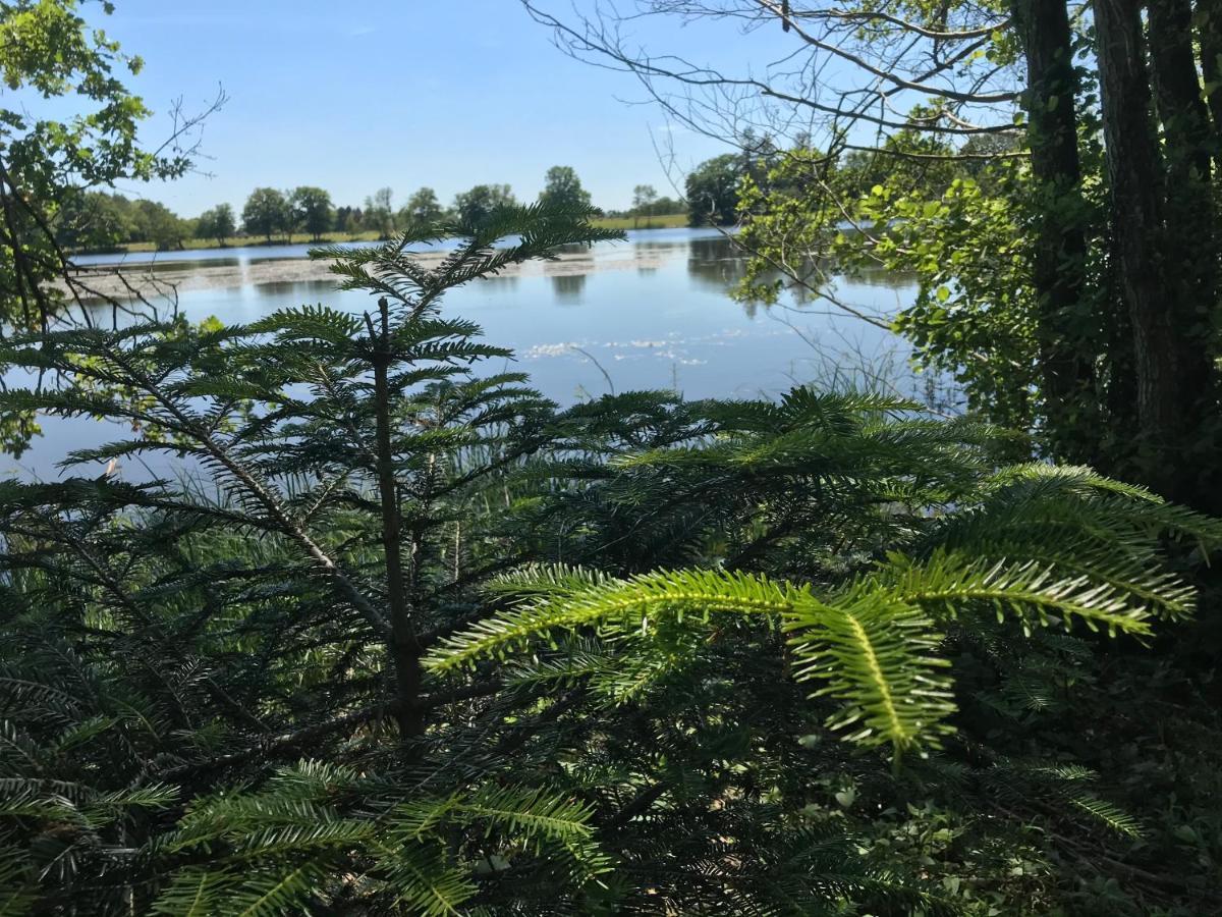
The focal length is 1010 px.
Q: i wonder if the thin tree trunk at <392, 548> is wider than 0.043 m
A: No.
